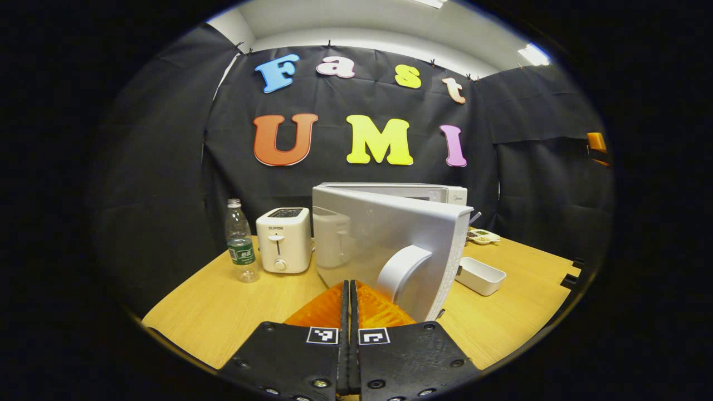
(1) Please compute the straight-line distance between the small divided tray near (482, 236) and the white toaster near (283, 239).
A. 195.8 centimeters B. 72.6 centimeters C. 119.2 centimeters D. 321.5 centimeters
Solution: B
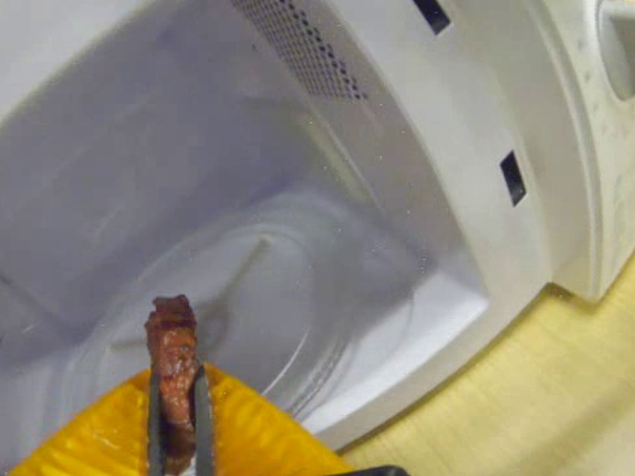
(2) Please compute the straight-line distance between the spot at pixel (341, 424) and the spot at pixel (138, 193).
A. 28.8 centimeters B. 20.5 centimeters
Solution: A
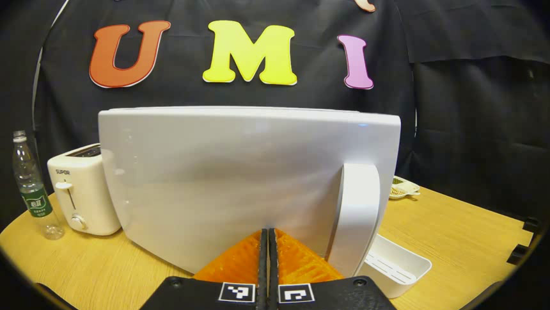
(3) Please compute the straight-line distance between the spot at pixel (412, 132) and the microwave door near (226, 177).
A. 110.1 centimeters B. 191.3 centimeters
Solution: A
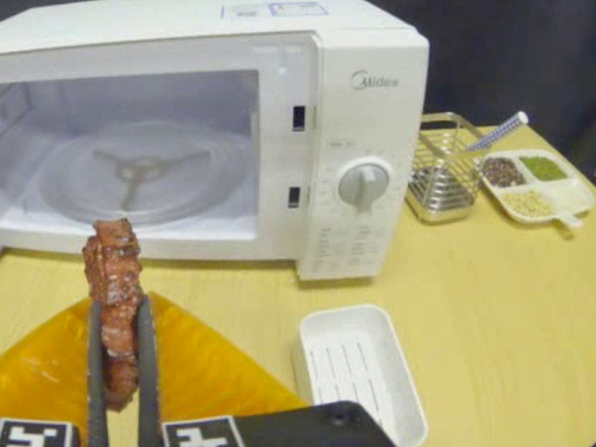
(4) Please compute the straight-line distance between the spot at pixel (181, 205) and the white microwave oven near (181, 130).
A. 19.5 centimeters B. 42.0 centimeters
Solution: A
